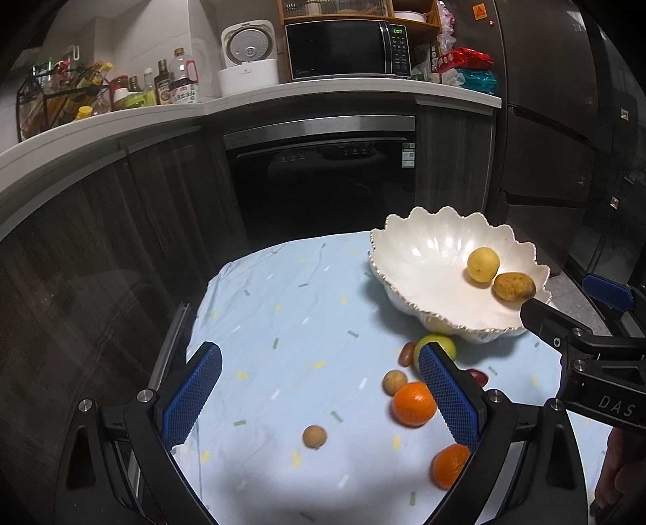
The depth of the spot at pixel (287, 358) is 285 millimeters.
From where the picture was taken, the spot at pixel (476, 387) is about 69 millimeters away.
Measured point to point, the spot at pixel (287, 358) and the spot at pixel (259, 460) are 128 millimeters apart.
The estimated depth of the spot at pixel (199, 137) from the camera is 554 millimeters.
Between the spot at pixel (469, 394) and the spot at pixel (227, 253), the one that lies farther from the camera is the spot at pixel (227, 253).
The depth of the spot at pixel (259, 460) is 186 millimeters.
In this image, the depth of the spot at pixel (468, 206) is roughly 814 millimeters.
